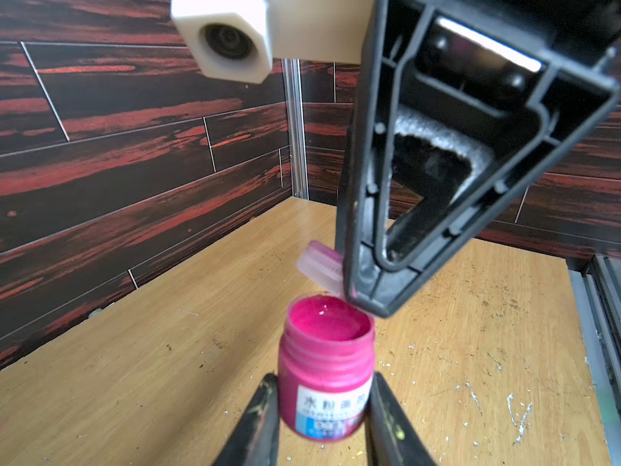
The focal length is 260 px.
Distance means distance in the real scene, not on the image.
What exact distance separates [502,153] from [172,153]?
55.4 cm

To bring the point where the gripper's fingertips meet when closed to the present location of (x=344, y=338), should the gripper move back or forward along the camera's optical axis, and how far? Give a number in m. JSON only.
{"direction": "back", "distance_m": 0.017}

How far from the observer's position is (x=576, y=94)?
64mm

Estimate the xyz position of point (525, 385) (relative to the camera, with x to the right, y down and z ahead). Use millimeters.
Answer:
(265, 176, 310)

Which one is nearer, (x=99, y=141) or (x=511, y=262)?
(x=99, y=141)

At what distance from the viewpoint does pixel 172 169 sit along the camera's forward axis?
52.0 cm

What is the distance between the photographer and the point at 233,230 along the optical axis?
0.693 metres

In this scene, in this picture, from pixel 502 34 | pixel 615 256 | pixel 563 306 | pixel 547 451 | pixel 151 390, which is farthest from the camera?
pixel 615 256

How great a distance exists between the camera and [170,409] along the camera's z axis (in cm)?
31.8

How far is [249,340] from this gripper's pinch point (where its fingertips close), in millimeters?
328

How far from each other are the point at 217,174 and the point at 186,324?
1.052 ft

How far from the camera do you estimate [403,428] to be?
67 millimetres

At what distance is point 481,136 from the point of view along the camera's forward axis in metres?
0.082

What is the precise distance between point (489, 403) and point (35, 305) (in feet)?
2.089

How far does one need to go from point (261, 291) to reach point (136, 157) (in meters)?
0.308

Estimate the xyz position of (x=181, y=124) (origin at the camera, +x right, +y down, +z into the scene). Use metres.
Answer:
(-0.247, -0.194, 0.511)

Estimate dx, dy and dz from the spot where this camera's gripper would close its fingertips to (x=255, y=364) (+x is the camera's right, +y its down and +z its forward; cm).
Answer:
(-7.7, 11.8, 26.5)

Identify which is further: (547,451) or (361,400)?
(547,451)

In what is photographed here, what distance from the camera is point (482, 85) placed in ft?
0.235

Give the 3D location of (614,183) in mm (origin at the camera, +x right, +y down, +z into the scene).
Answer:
(535, -82, 443)

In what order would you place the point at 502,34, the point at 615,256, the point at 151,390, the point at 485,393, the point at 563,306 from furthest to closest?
the point at 615,256 > the point at 563,306 > the point at 151,390 > the point at 485,393 > the point at 502,34

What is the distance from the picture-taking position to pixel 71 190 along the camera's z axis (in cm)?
40.2

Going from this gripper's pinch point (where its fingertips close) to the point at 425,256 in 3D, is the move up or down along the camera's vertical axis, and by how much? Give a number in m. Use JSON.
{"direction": "up", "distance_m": 0.045}

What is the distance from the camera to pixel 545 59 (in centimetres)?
6.2

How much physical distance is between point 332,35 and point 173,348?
0.425 m

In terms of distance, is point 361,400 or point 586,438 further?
point 586,438

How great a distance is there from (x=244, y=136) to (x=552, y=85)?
2.123 feet
